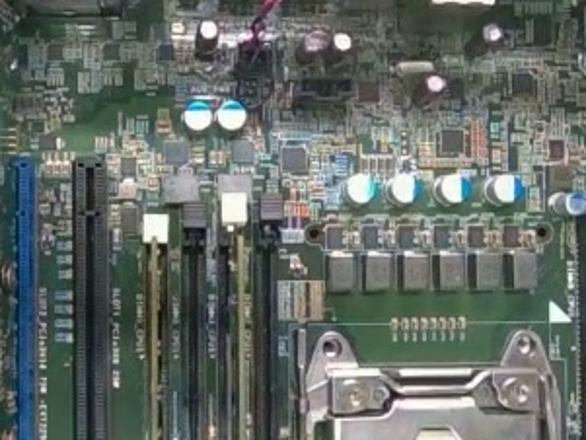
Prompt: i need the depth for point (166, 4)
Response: approx. 21.9 cm

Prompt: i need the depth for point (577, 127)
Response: approx. 23.5 cm

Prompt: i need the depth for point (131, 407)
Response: approx. 21.3 cm

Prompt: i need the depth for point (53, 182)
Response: approx. 21.3 cm

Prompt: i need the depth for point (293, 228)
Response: approx. 22.2 cm

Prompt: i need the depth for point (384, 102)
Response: approx. 22.7 cm

